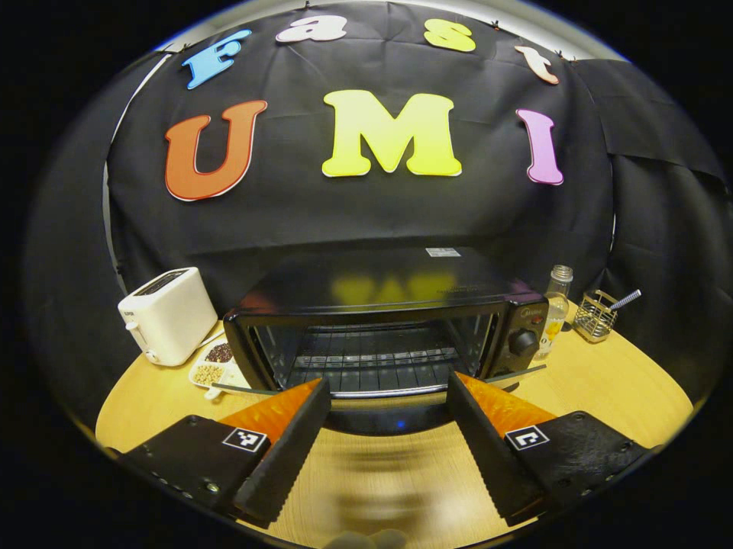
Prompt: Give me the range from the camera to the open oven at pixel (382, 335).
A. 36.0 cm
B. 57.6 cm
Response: A

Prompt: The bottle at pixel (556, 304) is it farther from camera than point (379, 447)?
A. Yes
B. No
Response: A

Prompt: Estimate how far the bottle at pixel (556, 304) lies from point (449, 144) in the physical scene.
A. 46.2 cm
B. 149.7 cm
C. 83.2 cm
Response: A

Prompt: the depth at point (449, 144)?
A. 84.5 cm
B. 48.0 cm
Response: B

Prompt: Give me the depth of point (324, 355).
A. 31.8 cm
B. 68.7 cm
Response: A

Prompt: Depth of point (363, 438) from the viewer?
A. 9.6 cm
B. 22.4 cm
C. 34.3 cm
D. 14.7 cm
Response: B

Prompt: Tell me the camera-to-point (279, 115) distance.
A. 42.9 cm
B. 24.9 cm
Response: A

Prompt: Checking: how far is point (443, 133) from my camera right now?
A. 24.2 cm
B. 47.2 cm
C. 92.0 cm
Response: B

